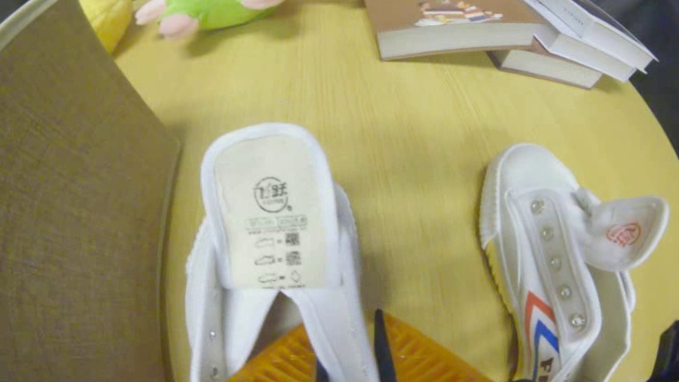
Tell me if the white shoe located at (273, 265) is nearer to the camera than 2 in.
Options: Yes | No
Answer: No
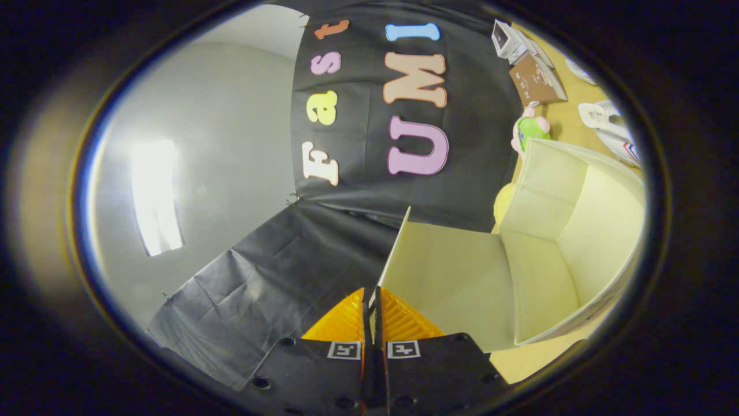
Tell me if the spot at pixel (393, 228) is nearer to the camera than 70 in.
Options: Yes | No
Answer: Yes
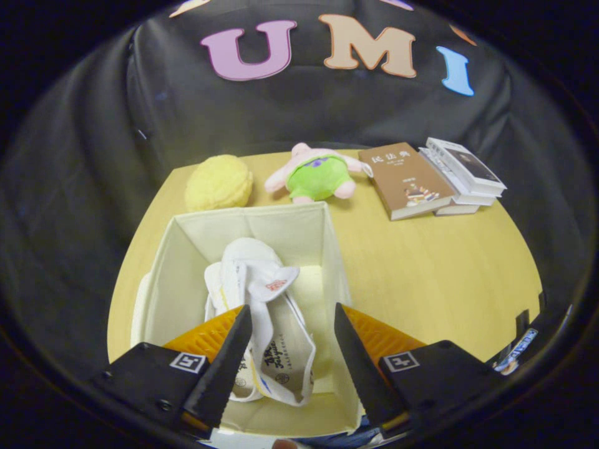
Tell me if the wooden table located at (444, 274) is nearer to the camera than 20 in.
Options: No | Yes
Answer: Yes
